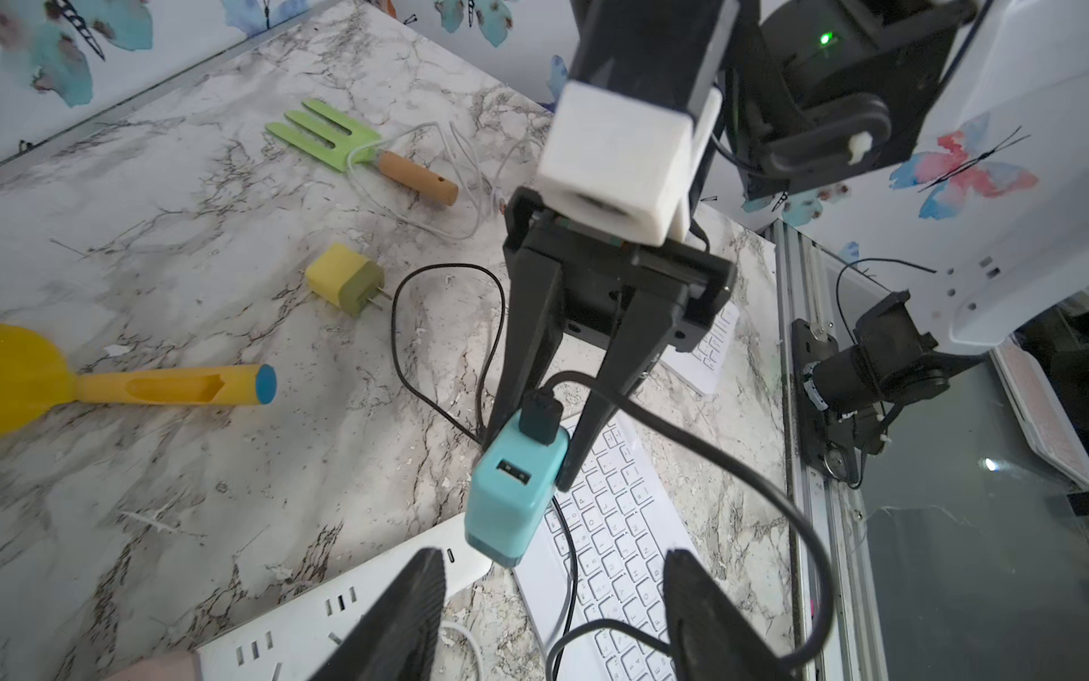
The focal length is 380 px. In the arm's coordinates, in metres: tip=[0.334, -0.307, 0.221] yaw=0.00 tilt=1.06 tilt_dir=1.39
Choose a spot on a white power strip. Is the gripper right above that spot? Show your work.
White power strip: at (295, 631)
Spot straight below the gripper: (458, 589)
Error right in the picture ≈ -0.088 m
Error up in the picture ≈ -0.019 m
Picture right, in the arm's axes = (cos(yaw), sin(yaw)) = (cos(0.00), sin(0.00)) = (1.000, 0.000)
Picture up, in the arm's axes = (-sin(yaw), cos(yaw)) = (0.000, 1.000)
Move = error right × picture right + error up × picture up = -0.088 × (1.000, 0.000) + (-0.019) × (0.000, 1.000) = (-0.088, -0.019) m
New position = tip + move = (0.334, -0.307) + (-0.088, -0.019) = (0.246, -0.326) m
Length of the move = √((-0.088)² + (-0.019)²) = 0.090 m
Lined up (within 0.02 m)? 0.090 ≥ 0.02, so no
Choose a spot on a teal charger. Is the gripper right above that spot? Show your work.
Teal charger: at (513, 490)
Spot straight below the gripper: (458, 589)
Error right in the picture ≈ -0.004 m
Error up in the picture ≈ 0.023 m
Picture right, in the arm's axes = (cos(yaw), sin(yaw)) = (cos(0.00), sin(0.00)) = (1.000, 0.000)
Picture up, in the arm's axes = (-sin(yaw), cos(yaw)) = (0.000, 1.000)
Move = error right × picture right + error up × picture up = -0.004 × (1.000, 0.000) + 0.023 × (0.000, 1.000) = (-0.004, 0.023) m
New position = tip + move = (0.334, -0.307) + (-0.004, 0.023) = (0.330, -0.284) m
Length of the move = √((-0.004)² + 0.023²) = 0.023 m
Lined up (within 0.02 m)? 0.023 ≥ 0.02, so no
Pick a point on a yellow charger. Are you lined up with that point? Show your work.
Yellow charger: at (344, 282)
Spot straight below the gripper: (458, 589)
Error right in the picture ≈ -0.117 m
Error up in the picture ≈ 0.196 m
Picture right, in the arm's axes = (cos(yaw), sin(yaw)) = (cos(0.00), sin(0.00)) = (1.000, 0.000)
Picture up, in the arm's axes = (-sin(yaw), cos(yaw)) = (0.000, 1.000)
Move = error right × picture right + error up × picture up = -0.117 × (1.000, 0.000) + 0.196 × (0.000, 1.000) = (-0.117, 0.196) m
New position = tip + move = (0.334, -0.307) + (-0.117, 0.196) = (0.217, -0.111) m
Length of the move = √((-0.117)² + 0.196²) = 0.228 m
Lined up (within 0.02 m)? 0.228 ≥ 0.02, so no
